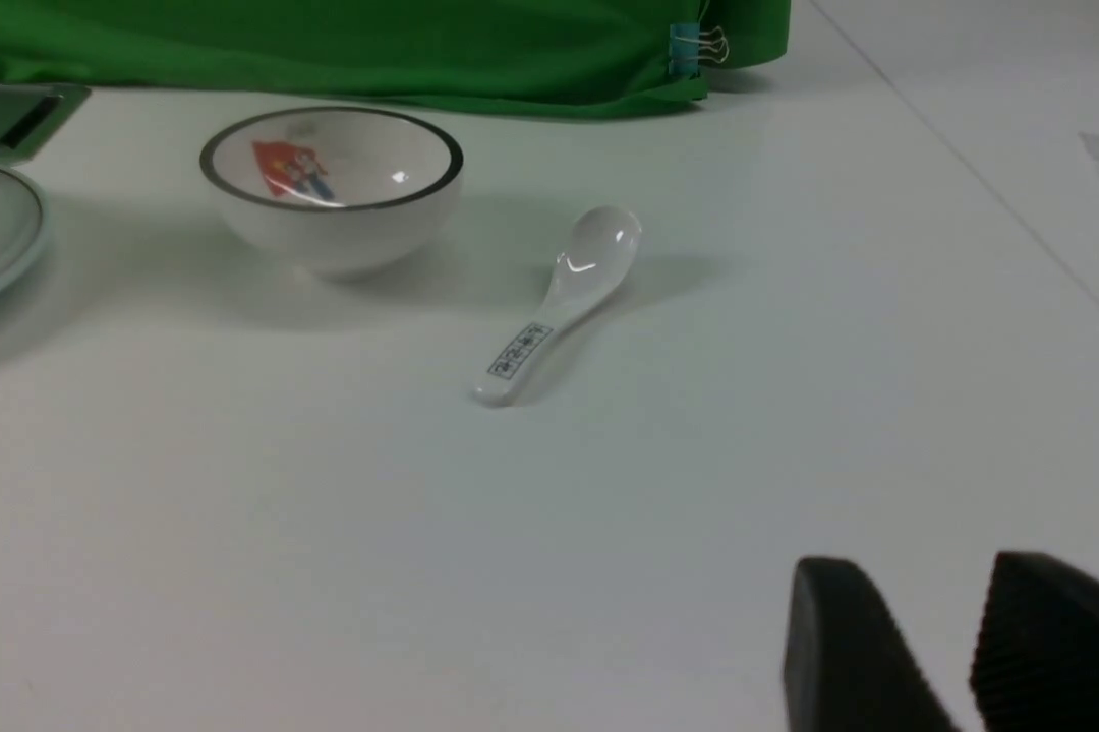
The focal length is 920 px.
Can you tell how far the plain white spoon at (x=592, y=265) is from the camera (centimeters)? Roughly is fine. About 43 cm.
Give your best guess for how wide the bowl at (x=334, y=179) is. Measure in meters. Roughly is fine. About 0.10 m.
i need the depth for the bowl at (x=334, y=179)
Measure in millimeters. About 451 mm.
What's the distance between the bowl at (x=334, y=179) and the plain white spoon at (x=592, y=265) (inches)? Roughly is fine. About 5 in.
